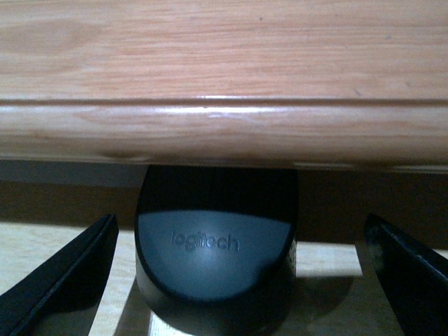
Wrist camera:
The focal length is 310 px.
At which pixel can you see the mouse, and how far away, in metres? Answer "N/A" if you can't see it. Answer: <215, 251>, 0.09 metres
